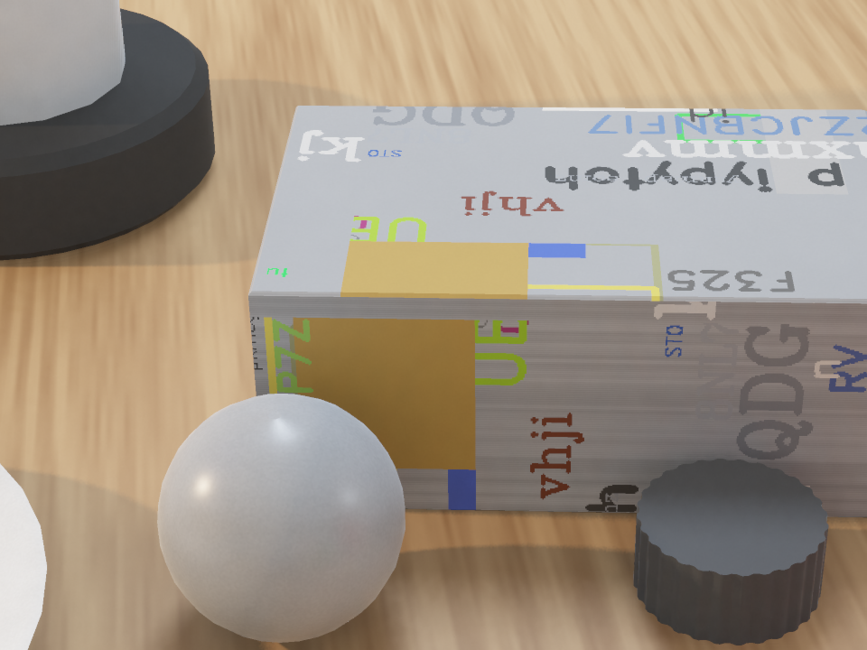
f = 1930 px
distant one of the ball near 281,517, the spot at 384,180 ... The spot at 384,180
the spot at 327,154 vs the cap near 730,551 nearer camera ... The cap near 730,551
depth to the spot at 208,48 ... 0.736 m
